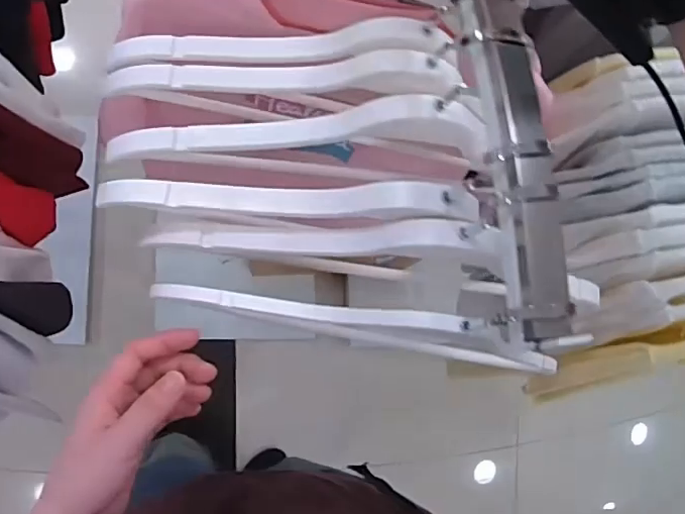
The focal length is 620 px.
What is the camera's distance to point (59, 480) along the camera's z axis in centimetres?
36.2

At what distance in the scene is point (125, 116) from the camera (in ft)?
2.318

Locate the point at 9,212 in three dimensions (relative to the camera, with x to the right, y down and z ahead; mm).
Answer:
(-329, -40, 554)

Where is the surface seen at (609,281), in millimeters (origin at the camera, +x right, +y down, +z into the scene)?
(289, 33, 626)

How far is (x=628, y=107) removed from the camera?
2.101 feet

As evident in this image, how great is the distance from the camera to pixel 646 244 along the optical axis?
61.1 cm

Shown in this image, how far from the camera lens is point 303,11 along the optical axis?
534mm

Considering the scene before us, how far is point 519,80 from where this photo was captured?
1.063ft

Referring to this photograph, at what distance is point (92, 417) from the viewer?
379mm

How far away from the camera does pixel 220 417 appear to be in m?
1.521

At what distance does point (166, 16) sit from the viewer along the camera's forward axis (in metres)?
0.525

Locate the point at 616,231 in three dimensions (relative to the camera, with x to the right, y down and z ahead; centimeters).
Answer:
(30.0, -1.9, 62.8)
